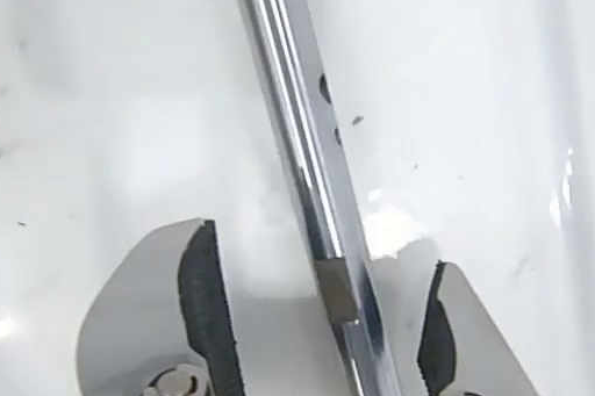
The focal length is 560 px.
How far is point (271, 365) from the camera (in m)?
0.141
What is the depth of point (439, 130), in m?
0.129
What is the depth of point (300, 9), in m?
0.109
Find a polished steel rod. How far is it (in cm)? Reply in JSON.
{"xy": [280, 38], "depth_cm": 10.8}
